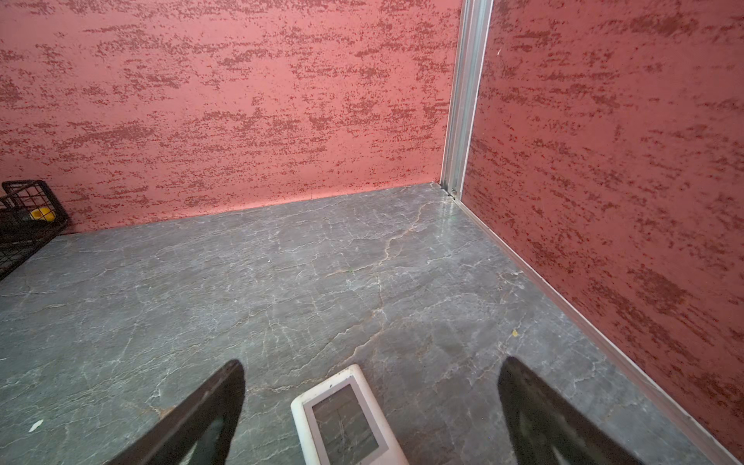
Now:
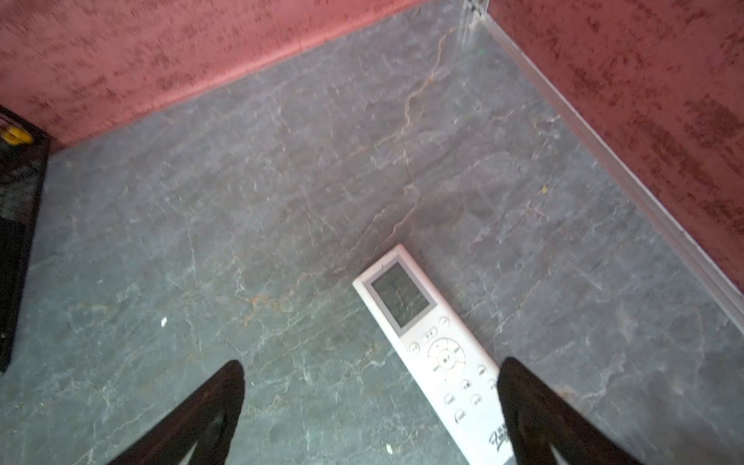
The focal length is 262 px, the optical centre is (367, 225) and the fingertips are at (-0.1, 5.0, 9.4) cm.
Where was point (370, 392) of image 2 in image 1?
out of view
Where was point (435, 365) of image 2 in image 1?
out of view
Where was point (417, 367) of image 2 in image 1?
out of view
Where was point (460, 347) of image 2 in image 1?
out of view
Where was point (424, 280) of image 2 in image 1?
[377, 414]
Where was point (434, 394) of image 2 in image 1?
out of view
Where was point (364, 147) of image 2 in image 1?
[342, 270]
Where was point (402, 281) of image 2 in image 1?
[350, 409]
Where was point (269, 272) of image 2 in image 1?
[200, 379]
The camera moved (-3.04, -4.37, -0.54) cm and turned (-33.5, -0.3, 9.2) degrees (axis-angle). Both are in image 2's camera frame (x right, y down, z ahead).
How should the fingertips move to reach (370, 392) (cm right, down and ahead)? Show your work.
Match in image 1: out of view, so can't triangulate
Depth by eye ≈ 21.1 cm
Right of the camera ≈ 0.3 cm
Down from the camera ≈ 12.6 cm
From the fingertips = (right, down, depth) − fingertips = (0.3, 12.6, 21.1) − (-0.1, 5.0, 9.4) = (0.4, 7.6, 11.7) cm
Is that point where the fingertips would close? no
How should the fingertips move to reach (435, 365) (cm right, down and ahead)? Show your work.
Match in image 1: out of view, so can't triangulate
Depth by eye ≈ 19.8 cm
Right of the camera ≈ 5.2 cm
Down from the camera ≈ 9.9 cm
From the fingertips = (right, down, depth) − fingertips = (5.2, 9.9, 19.8) − (-0.1, 5.0, 9.4) = (5.3, 4.9, 10.4) cm
Is that point where the fingertips would close? no
